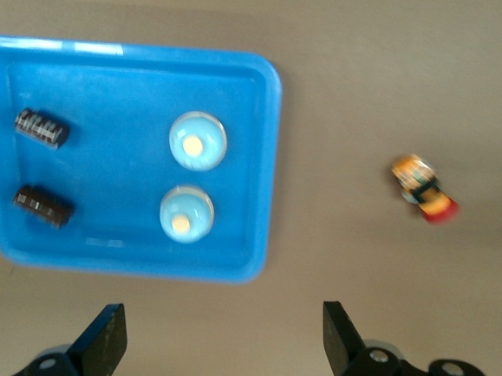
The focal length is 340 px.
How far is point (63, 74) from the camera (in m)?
0.377
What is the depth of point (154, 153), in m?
0.400
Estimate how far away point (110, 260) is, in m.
0.414
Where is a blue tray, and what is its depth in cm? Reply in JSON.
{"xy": [120, 94], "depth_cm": 38.1}
